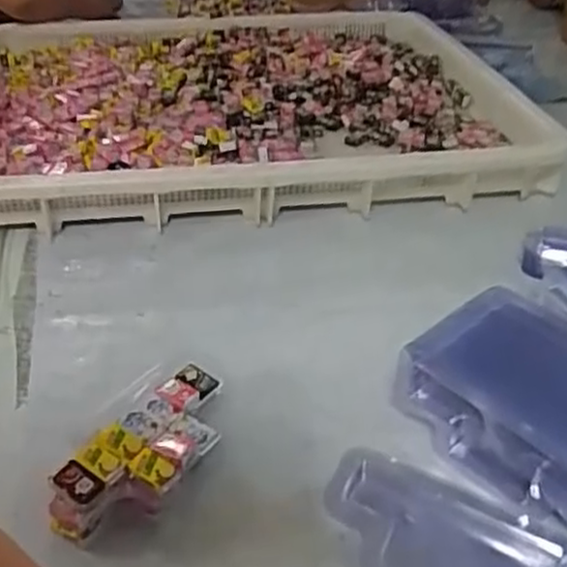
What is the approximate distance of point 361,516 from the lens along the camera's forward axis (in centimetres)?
44.3

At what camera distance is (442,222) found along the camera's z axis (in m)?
0.747

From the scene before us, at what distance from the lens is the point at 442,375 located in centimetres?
47.0

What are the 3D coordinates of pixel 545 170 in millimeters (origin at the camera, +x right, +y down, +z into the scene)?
(260, -113, 751)

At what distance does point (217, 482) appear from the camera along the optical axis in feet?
1.523

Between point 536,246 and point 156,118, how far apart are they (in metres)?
0.443

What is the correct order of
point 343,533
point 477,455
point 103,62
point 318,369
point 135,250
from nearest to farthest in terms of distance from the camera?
point 343,533 < point 477,455 < point 318,369 < point 135,250 < point 103,62

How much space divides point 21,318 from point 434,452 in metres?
0.333

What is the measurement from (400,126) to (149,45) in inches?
15.32

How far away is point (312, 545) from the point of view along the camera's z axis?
43.1 centimetres

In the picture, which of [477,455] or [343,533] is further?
[477,455]

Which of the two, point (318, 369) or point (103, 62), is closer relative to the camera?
point (318, 369)

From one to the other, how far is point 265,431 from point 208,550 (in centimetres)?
9.7

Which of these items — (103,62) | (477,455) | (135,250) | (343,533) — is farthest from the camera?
(103,62)

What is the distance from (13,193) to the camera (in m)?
0.633

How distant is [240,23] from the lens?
3.362ft

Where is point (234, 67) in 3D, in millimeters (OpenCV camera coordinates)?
(-62, -274, 917)

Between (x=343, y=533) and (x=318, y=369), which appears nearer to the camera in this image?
(x=343, y=533)

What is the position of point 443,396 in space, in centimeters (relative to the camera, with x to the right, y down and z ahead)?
(9.9, 6.9, 47.2)

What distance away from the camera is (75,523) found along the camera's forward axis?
1.360ft

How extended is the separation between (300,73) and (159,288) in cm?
41.2

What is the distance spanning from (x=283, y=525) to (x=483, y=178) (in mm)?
429

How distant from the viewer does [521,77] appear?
3.242 feet
